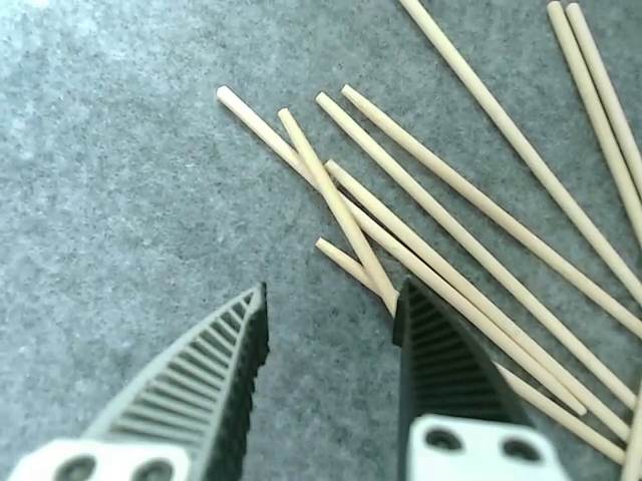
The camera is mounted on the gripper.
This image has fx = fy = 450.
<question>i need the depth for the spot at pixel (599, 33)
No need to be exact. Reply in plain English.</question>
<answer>From the lens, the spot at pixel (599, 33) is about 21 centimeters away.</answer>
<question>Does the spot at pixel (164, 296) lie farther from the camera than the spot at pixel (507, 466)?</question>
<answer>Yes.</answer>
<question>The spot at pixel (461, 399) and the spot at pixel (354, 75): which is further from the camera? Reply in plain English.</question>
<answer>In this photo, of the spot at pixel (461, 399) and the spot at pixel (354, 75), the more distant one is the spot at pixel (354, 75).</answer>
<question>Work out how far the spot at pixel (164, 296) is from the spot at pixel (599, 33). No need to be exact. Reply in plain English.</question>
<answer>From the spot at pixel (164, 296) to the spot at pixel (599, 33) it is 22 centimeters.</answer>
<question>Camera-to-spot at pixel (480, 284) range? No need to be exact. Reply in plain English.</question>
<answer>From the viewpoint of this photo, the spot at pixel (480, 284) is 18 centimeters away.</answer>
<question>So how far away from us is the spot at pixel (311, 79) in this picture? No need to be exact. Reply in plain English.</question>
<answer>The spot at pixel (311, 79) lies at roughly 18 centimeters from the camera.</answer>
